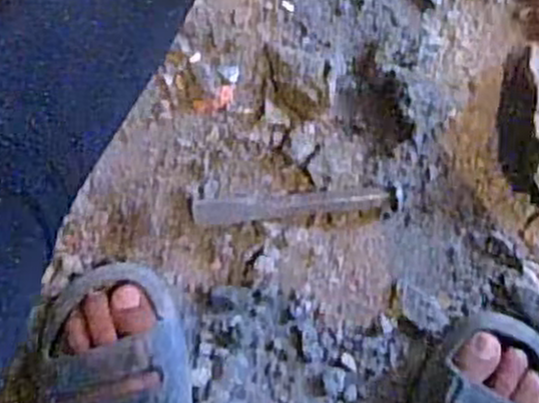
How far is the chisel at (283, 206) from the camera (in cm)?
63.5
